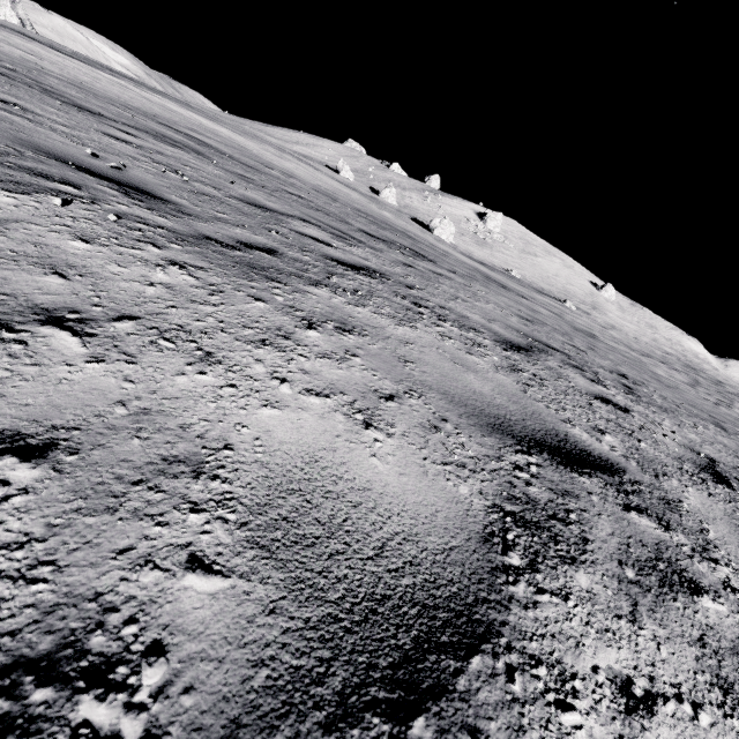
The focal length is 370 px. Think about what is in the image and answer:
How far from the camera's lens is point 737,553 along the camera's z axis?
1981mm

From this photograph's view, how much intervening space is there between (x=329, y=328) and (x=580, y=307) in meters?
53.0

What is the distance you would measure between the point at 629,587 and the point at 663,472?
1.77m

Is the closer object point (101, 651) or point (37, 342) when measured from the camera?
point (101, 651)

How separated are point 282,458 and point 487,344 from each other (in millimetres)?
3077

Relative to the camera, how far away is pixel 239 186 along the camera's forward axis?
624 cm

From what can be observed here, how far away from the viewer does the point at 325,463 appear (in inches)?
48.7

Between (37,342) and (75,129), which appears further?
(75,129)

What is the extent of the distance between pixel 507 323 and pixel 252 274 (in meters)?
4.55

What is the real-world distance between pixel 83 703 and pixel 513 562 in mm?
1116

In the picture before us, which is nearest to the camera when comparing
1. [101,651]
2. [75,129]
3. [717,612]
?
[101,651]

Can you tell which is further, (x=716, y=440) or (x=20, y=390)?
(x=716, y=440)

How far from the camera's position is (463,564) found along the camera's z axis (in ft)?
3.68

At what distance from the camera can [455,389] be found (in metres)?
2.24

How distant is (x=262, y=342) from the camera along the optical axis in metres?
1.72

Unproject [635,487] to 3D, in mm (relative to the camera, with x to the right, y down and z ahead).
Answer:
(1553, 691, 2156)

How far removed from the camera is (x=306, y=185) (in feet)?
43.3

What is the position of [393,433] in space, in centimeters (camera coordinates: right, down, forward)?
(10, 27, 154)

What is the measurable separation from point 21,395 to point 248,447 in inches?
23.9

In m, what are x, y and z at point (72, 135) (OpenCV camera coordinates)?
(-3.45, -2.72, 4.29)

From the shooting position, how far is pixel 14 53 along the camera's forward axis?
35.3ft

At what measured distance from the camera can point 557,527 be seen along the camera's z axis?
146 cm

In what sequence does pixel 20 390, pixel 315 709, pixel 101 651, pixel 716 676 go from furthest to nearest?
pixel 716 676, pixel 20 390, pixel 315 709, pixel 101 651
